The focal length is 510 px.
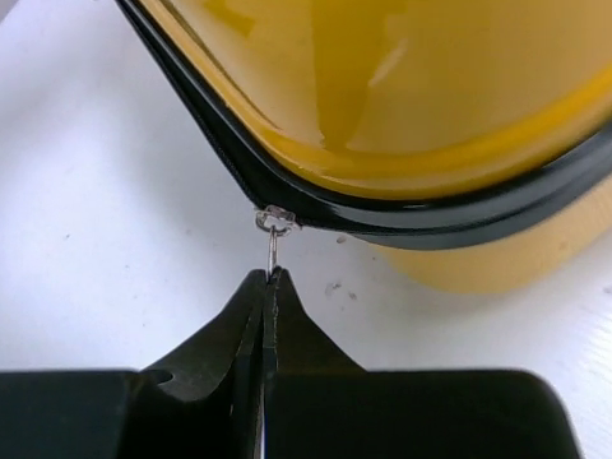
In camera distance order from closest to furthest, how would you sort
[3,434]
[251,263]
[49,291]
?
[3,434]
[251,263]
[49,291]

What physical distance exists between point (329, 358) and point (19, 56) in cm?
54.4

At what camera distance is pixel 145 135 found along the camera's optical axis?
0.371m

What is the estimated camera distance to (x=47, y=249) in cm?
37.0

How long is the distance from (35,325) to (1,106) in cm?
25.0

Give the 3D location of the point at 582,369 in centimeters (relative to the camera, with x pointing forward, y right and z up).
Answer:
(21.2, 11.4, -5.8)

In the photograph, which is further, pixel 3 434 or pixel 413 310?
pixel 413 310

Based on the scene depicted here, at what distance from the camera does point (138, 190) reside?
35.3cm

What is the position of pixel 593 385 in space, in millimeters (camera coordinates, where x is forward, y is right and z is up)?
(208, 116, -63)

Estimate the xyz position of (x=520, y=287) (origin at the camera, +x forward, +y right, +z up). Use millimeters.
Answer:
(232, 97, -26)

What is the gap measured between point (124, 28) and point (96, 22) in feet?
0.153

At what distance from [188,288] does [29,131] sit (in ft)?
0.822

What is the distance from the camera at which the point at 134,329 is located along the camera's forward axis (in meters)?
0.309

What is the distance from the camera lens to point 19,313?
0.356m

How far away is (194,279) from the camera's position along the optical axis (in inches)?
12.03

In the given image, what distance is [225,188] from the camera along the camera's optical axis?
1.057 ft

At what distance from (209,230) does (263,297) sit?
0.205 m

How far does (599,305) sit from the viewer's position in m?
0.217

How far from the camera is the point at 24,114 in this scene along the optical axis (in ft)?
1.478

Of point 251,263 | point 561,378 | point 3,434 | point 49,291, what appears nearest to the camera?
point 3,434

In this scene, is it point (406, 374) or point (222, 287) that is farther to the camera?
point (222, 287)

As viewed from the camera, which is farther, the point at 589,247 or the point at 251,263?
the point at 251,263

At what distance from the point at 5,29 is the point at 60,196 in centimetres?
27.8
